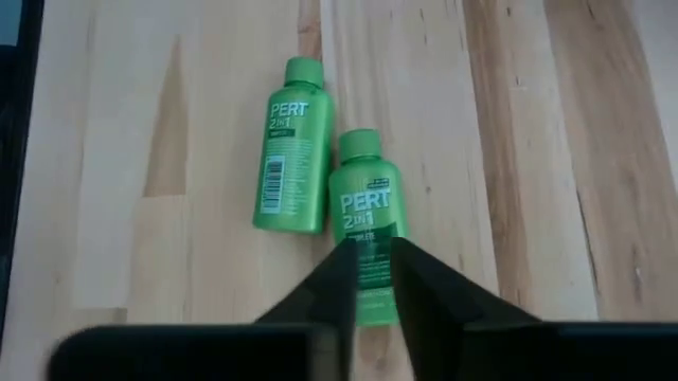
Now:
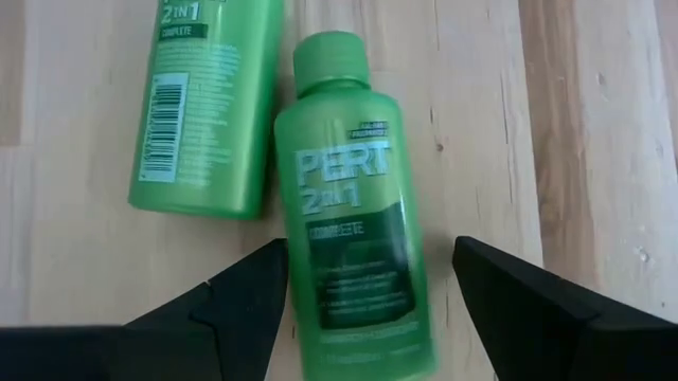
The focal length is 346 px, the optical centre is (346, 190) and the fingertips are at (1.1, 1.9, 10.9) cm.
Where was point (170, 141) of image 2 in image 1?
[276, 191]
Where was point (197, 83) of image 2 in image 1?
[290, 160]
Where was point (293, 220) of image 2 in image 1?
[339, 232]
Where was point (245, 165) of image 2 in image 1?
[314, 204]
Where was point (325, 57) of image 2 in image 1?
[356, 144]
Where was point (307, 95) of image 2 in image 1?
[346, 163]
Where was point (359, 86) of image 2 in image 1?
[375, 158]
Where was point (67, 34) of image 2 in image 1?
[209, 126]
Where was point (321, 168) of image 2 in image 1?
[353, 204]
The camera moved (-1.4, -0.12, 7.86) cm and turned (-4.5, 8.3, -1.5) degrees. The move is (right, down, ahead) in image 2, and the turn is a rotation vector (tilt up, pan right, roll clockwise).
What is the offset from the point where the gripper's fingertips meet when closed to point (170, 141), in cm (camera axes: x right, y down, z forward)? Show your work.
Same point in image 1: (276, 191)
Lens distortion: small
Without the rotation = (276, 191) rotated by (4.5, -8.3, 1.5) degrees = (222, 161)
Disparity in x = 222 - 170 = 52 px
Pixels from centre = 222 - 346 = -124 px
Depth = (focal length * move right - pixels from centre * move ahead) / disparity = (346 * (-1.4) - (-124) * 7.86) / 52 = (-484.4 - (-974.64)) / 52 = 490.24 / 52 = 9.4 cm
Right of the camera = (x - centre x) * depth / focal length = (170 - 346) * 9.4 / 346 = -4.8 cm
Down from the camera = (y - centre y) * depth / focal length = (141 - 190) * 9.4 / 346 = -1.3 cm
Offset = (right, down, depth) - fingertips = (-4.8, -1.3, 9.4) - (1.1, 1.9, 10.9) = (-5.9, -3.2, -1.5) cm
Between the fingers? no
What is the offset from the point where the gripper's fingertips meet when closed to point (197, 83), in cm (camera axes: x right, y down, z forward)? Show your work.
Same point in image 1: (290, 160)
Lens distortion: small
Without the rotation = (290, 160) rotated by (4.5, -8.3, 1.5) degrees = (237, 129)
Disparity in y = 129 - 83 = 46 px
Pixels from centre = 129 - 190 = -61 px
Depth = (focal length * move down - pixels from centre * move ahead) / disparity = (346 * (-0.12) - (-61) * 7.86) / 46 = (-41.52 - (-479.46)) / 46 = 437.94 / 46 = 9.5 cm
Right of the camera = (x - centre x) * depth / focal length = (197 - 346) * 9.5 / 346 = -4.1 cm
Down from the camera = (y - centre y) * depth / focal length = (83 - 190) * 9.5 / 346 = -2.9 cm
Offset = (right, down, depth) - fingertips = (-4.1, -2.9, 9.5) - (1.1, 1.9, 10.9) = (-5.2, -4.8, -1.4) cm
Between the fingers? no
